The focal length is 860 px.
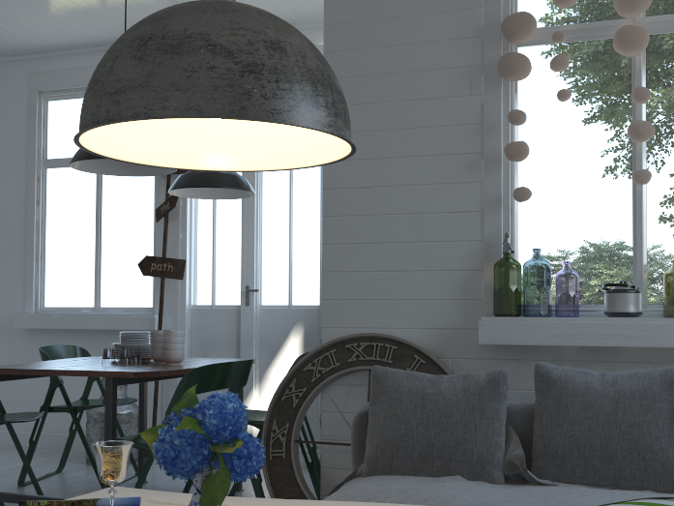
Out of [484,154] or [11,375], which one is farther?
[11,375]

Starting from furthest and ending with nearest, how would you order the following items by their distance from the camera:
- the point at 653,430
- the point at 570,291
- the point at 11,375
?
the point at 570,291 → the point at 11,375 → the point at 653,430

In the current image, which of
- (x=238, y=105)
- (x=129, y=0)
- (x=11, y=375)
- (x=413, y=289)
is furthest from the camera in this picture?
(x=129, y=0)

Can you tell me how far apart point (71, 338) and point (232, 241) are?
1.81 metres

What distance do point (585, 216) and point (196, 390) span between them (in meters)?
2.09

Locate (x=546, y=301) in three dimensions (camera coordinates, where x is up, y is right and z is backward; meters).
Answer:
(-0.62, 2.67, -10.89)

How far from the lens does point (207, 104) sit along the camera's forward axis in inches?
62.6

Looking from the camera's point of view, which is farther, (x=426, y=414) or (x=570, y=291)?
(x=570, y=291)

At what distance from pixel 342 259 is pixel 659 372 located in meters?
1.70

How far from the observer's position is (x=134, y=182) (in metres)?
7.81

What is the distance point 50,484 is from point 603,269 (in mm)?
4200

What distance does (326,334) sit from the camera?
4545 mm

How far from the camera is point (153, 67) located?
1.62m

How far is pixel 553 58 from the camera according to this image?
4.14 m

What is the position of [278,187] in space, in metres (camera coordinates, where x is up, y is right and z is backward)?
(0.56, -0.49, -7.33)

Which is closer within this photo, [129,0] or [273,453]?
[273,453]

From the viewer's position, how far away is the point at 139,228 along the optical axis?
305 inches

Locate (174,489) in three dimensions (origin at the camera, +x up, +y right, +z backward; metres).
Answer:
(-1.66, -1.14, -5.98)

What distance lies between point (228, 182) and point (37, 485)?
2.43 meters

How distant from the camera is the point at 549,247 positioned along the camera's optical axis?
14.0ft

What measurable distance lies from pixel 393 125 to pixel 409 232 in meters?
0.57

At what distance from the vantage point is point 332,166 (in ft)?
15.1

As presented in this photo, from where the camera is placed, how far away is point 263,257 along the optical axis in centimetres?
734
